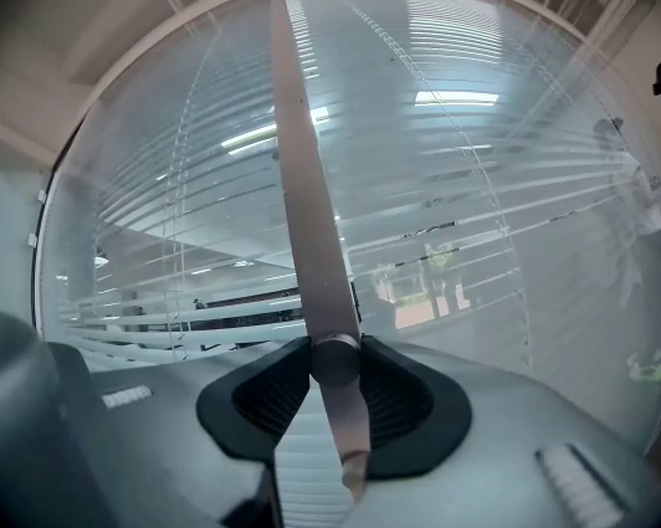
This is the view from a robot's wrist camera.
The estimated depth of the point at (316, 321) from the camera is 0.107 m.
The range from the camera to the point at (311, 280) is 0.111 m.
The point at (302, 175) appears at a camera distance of 0.117 m.
